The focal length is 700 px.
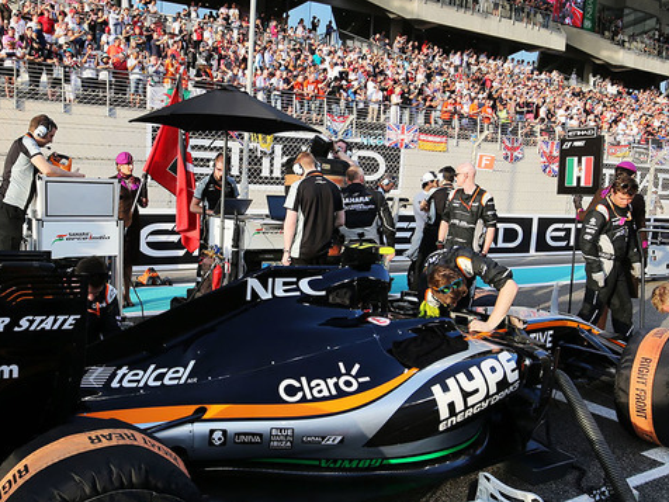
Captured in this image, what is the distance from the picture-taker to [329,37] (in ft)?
78.7

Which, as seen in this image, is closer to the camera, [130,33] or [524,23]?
[130,33]

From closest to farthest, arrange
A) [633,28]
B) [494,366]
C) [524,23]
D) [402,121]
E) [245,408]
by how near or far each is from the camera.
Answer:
1. [245,408]
2. [494,366]
3. [402,121]
4. [524,23]
5. [633,28]

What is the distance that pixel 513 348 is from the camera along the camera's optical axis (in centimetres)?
353

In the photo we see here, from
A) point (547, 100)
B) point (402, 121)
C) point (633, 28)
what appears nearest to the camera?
point (402, 121)

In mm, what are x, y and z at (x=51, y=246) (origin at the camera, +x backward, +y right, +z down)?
(-6136, -2595, -43)

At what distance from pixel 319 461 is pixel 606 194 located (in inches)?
191

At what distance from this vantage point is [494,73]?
2768 cm

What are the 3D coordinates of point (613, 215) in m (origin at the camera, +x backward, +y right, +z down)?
(-6.49, 2.43, -0.30)

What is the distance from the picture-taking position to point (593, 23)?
3879cm

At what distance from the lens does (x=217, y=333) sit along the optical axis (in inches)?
114

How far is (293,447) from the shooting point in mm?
2658

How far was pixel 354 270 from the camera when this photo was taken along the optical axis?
11.8 ft

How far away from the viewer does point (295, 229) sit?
6211 mm

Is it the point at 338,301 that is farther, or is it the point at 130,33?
the point at 130,33

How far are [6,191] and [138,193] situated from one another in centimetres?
180

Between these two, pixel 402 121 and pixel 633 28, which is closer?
pixel 402 121

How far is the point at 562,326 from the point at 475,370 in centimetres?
164

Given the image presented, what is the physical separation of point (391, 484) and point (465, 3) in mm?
31518

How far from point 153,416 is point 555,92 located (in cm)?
2879

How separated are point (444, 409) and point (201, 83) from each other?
9.94 meters

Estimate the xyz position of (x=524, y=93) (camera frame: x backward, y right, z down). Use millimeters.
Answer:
(-26805, 6847, -5701)

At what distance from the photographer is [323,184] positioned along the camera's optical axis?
6109 millimetres
